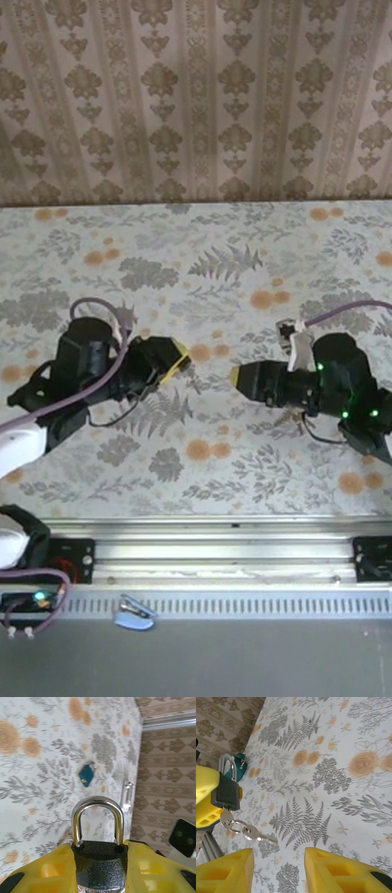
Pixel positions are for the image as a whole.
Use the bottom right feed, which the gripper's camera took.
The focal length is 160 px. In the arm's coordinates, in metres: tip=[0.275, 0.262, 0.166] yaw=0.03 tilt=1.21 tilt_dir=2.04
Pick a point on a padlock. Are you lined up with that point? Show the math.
Padlock: at (226, 794)
Where the gripper would land if lowered straight down: (380, 873)
Error right in the picture ~ -0.050 m
Error up in the picture ~ 0.060 m
Picture right, in the arm's axes = (cos(yaw), sin(yaw)) = (cos(0.03), sin(0.03)) = (1.000, 0.030)
Picture up, in the arm's axes = (-sin(yaw), cos(yaw)) = (-0.030, 1.000)
Move = error right * picture right + error up * picture up = -0.050 * (1.000, 0.030) + 0.060 * (-0.030, 1.000) = (-0.052, 0.058) m
Goal = tip + move = (0.275, 0.262) + (-0.052, 0.058) = (0.223, 0.320) m
Length of the move = sqrt((-0.052)**2 + 0.058**2) = 0.078 m
Lined up (within 0.02 m)? 0.078 >= 0.02, so no
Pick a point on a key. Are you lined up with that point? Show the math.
Key: at (228, 817)
Where the gripper would land if lowered straight down: (380, 873)
Error right in the picture ~ -0.056 m
Error up in the picture ~ 0.041 m
Picture right, in the arm's axes = (cos(yaw), sin(yaw)) = (cos(0.03), sin(0.03)) = (1.000, 0.030)
Picture up, in the arm's axes = (-sin(yaw), cos(yaw)) = (-0.030, 1.000)
Move = error right * picture right + error up * picture up = -0.056 * (1.000, 0.030) + 0.041 * (-0.030, 1.000) = (-0.057, 0.039) m
Goal = tip + move = (0.275, 0.262) + (-0.057, 0.039) = (0.218, 0.301) m
Length of the move = sqrt((-0.057)**2 + 0.039**2) = 0.069 m
Lined up (within 0.02 m)? 0.069 >= 0.02, so no
